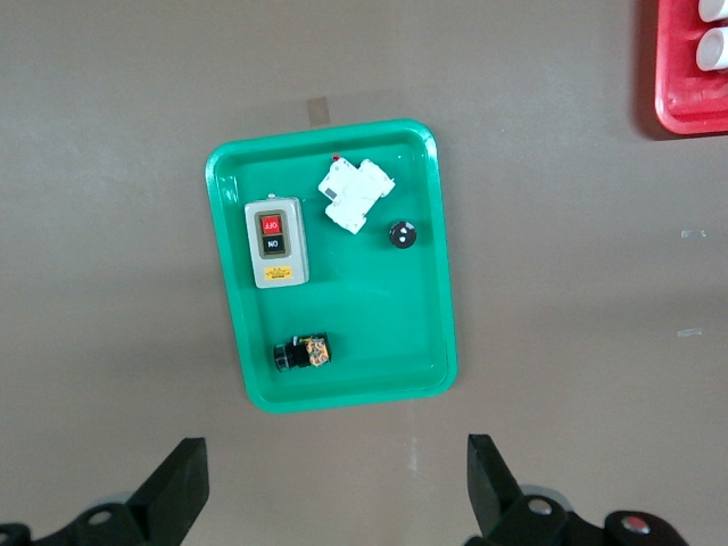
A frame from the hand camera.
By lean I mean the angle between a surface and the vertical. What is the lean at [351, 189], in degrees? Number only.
87
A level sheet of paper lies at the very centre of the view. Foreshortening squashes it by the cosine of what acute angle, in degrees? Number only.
11
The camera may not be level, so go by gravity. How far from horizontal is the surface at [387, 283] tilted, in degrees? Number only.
1
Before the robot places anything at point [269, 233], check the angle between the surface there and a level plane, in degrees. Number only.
5
